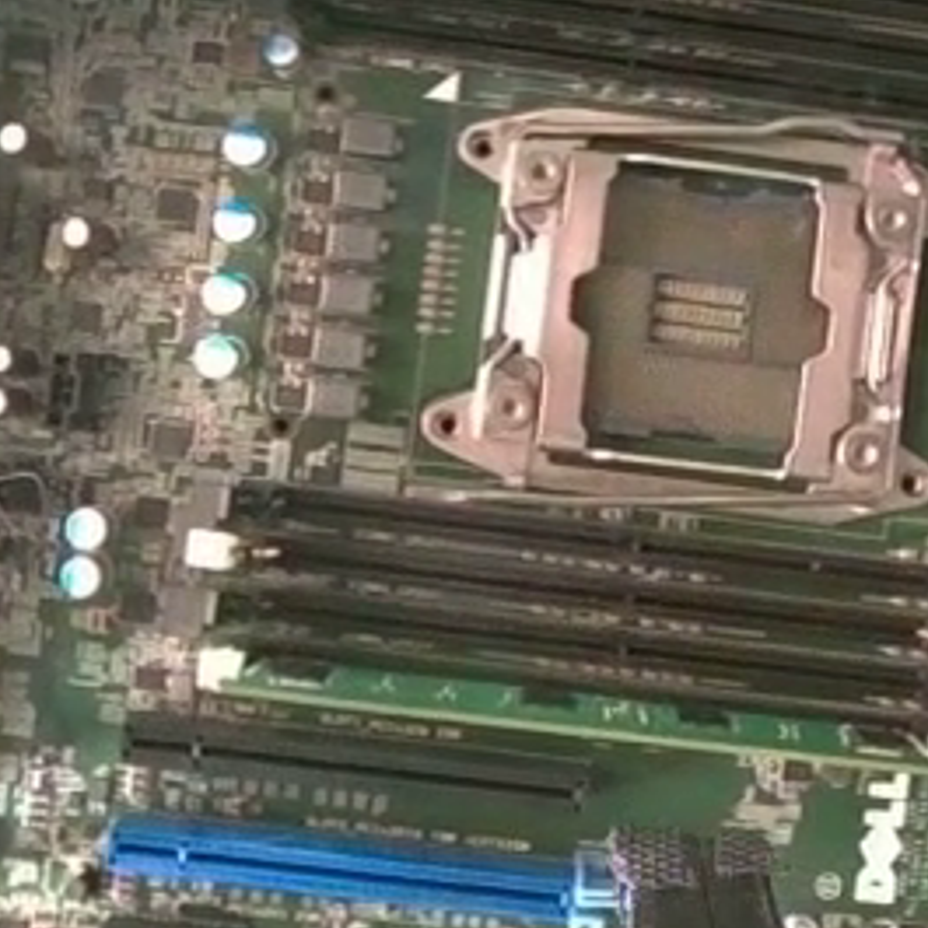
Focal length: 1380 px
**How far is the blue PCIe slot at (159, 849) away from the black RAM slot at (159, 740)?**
0.022 m.

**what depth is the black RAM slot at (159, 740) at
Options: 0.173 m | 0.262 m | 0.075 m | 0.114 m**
0.262 m

